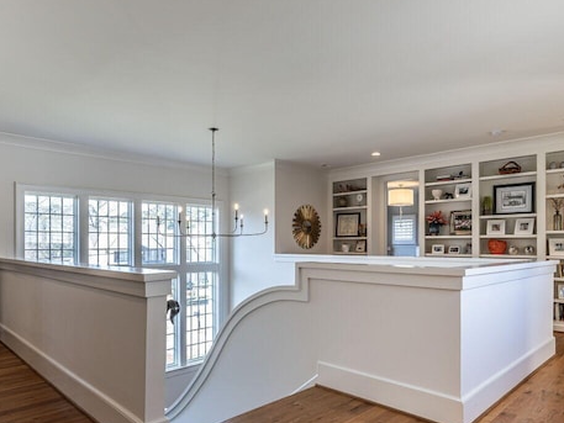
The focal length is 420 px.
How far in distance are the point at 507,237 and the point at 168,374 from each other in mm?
5469

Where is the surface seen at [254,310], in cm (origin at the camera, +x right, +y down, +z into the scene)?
(-25, 92, 382)

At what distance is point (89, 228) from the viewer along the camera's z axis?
6.11 meters

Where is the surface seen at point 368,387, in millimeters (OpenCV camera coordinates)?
(590, 1206, 2762)

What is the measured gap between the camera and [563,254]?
5268 mm

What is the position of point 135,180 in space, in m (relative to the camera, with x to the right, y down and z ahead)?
(-2.27, -0.46, 6.56)

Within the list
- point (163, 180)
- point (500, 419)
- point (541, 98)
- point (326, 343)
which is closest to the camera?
point (500, 419)

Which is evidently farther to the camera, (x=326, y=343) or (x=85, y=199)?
(x=85, y=199)

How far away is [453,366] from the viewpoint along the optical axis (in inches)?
94.9

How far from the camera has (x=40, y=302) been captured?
3542mm

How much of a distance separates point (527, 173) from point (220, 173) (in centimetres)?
485

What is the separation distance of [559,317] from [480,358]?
3462 millimetres

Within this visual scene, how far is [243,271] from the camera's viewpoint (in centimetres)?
728

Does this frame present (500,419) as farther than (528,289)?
No

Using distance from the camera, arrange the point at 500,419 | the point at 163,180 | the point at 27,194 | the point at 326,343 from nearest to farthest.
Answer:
the point at 500,419 < the point at 326,343 < the point at 27,194 < the point at 163,180

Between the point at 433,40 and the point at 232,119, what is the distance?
2348 millimetres

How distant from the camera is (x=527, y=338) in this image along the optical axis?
3.40m

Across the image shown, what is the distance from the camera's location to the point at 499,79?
137 inches

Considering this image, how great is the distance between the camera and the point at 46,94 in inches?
153

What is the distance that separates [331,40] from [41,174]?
14.9 feet

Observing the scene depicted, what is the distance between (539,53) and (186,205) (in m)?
5.50

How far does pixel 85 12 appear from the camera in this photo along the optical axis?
2546mm
